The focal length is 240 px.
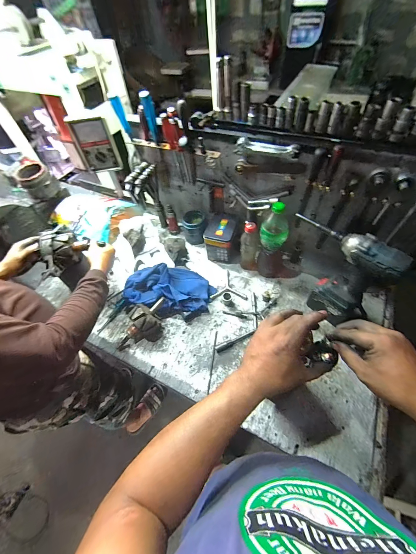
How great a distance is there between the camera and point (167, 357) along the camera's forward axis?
0.692m

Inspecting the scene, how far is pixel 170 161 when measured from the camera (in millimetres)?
765

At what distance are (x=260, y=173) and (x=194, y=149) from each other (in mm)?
203

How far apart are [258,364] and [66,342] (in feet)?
1.286

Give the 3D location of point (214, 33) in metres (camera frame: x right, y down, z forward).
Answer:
(0.015, -0.535, 0.510)

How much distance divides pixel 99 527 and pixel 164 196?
899 millimetres

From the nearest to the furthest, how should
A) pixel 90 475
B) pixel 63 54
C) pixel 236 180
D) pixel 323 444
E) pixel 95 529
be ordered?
1. pixel 95 529
2. pixel 323 444
3. pixel 236 180
4. pixel 63 54
5. pixel 90 475

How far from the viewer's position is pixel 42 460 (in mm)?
1256

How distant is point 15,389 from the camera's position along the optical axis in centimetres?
59.7

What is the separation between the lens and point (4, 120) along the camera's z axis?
4.587 feet

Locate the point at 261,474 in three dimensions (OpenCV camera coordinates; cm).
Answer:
(7.6, 28.0, 33.9)

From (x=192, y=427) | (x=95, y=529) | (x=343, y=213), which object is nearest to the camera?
(x=95, y=529)

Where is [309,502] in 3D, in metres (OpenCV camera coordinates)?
(0.121, 0.271, 0.288)

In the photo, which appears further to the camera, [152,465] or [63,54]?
[63,54]

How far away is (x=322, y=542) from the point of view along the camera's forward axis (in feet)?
0.789

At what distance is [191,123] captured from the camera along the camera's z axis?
647mm

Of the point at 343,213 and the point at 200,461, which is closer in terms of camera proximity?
the point at 200,461

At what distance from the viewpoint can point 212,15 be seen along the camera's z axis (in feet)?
1.610

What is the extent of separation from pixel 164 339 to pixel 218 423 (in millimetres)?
402

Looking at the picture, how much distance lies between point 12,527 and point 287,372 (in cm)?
166.6

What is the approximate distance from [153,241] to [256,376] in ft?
2.275

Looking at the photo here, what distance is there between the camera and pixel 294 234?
2.602 feet

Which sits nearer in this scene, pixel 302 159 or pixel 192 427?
pixel 192 427
